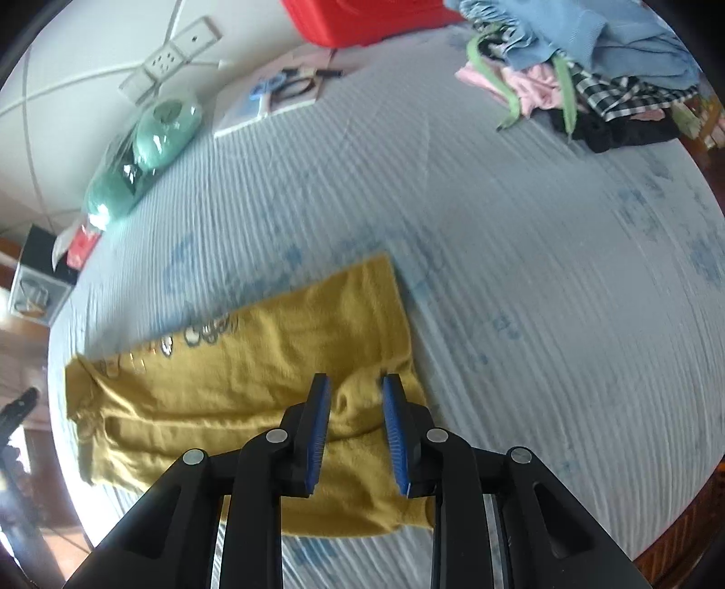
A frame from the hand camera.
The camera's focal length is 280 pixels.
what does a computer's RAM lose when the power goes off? all the data stored in it
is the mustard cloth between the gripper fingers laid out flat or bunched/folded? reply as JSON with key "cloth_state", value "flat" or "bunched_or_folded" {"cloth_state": "bunched_or_folded"}
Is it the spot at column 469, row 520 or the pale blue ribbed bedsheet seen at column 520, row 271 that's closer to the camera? The spot at column 469, row 520
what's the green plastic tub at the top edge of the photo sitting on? The plastic item at the top edge is red, not green, and it's sitting on the pale blue sheet.
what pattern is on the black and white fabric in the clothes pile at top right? It has a black and white check pattern.
